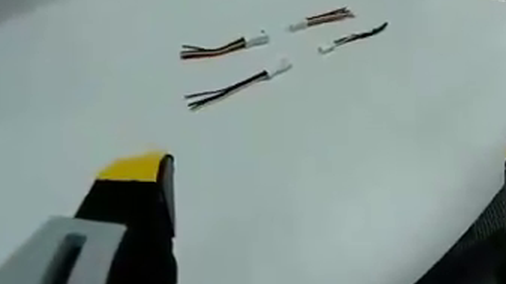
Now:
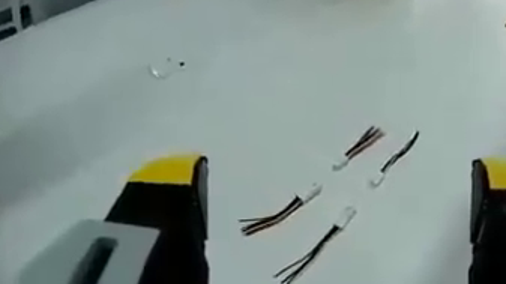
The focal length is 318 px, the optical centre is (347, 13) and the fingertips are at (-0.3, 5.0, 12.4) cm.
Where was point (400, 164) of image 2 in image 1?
[357, 43]
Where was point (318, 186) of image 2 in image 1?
[265, 34]
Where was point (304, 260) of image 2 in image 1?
[222, 91]
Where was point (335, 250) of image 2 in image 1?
[259, 92]
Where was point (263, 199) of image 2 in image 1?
[210, 29]
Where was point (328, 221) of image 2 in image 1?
[260, 66]
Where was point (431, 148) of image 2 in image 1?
[395, 40]
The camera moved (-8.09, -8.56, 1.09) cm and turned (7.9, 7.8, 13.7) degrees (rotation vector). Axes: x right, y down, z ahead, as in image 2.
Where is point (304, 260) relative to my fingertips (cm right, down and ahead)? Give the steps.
Same point in image 1: (222, 91)
Lens distortion: large, but it has little effect on this depth
Without the rotation = (222, 91) rotated by (-7.9, -7.8, -13.7) degrees = (192, 183)
Shift in x = 192 - 304 = -112 px
Pixels from centre = 192 - 347 = -155 px
Depth = (focal length · move right - pixels from centre · move ahead) / shift = (318 · (-8.09) - (-155) · 1.09) / (-112) = (-2572.62 - (-168.95)) / (-112) = -2403.67 / (-112) = 21.5 cm
Right of the camera ≈ -3.8 cm
Down from the camera ≈ 21.6 cm
From the fingertips = (right, down, depth) - fingertips = (-3.8, 21.6, 21.5) - (-0.3, 5.0, 12.4) = (-3.5, 16.6, 9.1) cm
Between the fingers? no
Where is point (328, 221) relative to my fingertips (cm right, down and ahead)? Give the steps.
Same point in image 1: (260, 66)
Lens distortion: large, but it has little effect on this depth
Without the rotation = (260, 66) rotated by (-7.9, -7.8, -13.7) degrees = (229, 142)
Shift in x = 229 - 328 = -99 px
Pixels from centre = 229 - 347 = -118 px
Depth = (focal length · move right - pixels from centre · move ahead) / shift = (318 · (-8.09) - (-118) · 1.09) / (-99) = (-2572.62 - (-128.62)) / (-99) = -2444 / (-99) = 24.7 cm
Right of the camera ≈ -1.8 cm
Down from the camera ≈ 19.1 cm
From the fingertips = (right, down, depth) - fingertips = (-1.8, 19.1, 24.7) - (-0.3, 5.0, 12.4) = (-1.5, 14.1, 12.3) cm
Between the fingers? no
